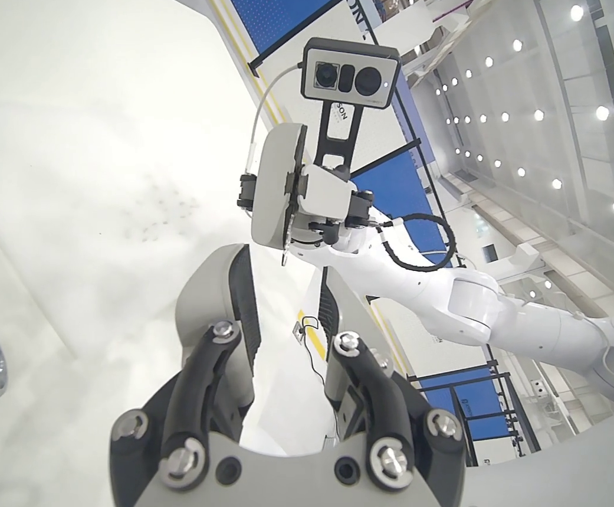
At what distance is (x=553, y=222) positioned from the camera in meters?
5.463

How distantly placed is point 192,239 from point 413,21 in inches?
262.99

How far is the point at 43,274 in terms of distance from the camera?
0.598 feet

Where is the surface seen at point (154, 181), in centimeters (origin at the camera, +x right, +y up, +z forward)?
(-16.7, 7.9, 30.6)

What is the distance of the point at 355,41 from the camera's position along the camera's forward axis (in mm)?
2404

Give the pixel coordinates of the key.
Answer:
(285, 252)

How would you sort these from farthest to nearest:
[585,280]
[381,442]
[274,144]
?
[585,280] → [274,144] → [381,442]

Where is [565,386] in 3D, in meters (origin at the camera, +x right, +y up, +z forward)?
(3.958, -2.005, 4.058)

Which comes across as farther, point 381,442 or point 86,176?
point 86,176

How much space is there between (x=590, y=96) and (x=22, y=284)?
245.53 inches

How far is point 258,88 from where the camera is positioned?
265.4 centimetres

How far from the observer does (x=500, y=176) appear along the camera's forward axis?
6494 millimetres

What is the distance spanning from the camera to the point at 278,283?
0.493 metres

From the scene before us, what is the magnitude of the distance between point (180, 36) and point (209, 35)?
12.4cm

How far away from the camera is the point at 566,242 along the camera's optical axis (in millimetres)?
5127

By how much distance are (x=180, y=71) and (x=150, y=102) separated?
12.4cm

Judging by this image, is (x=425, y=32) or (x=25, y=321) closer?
(x=25, y=321)

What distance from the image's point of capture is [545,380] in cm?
418.2
